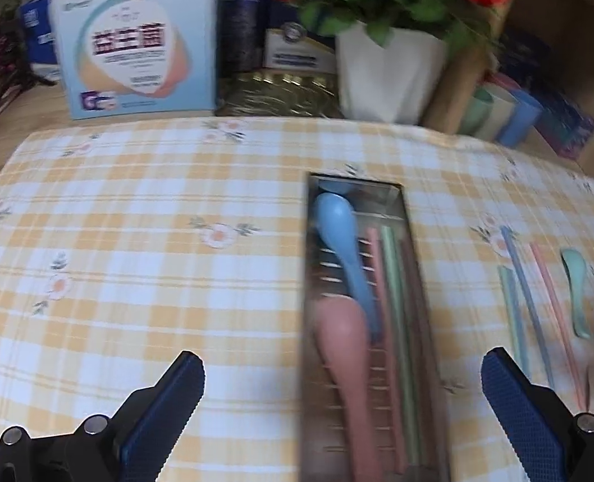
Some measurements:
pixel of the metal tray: (415, 285)
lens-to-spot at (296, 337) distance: 0.260 metres
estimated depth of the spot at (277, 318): 0.269 metres
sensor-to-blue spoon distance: 0.305 metres
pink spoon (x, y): (348, 385)
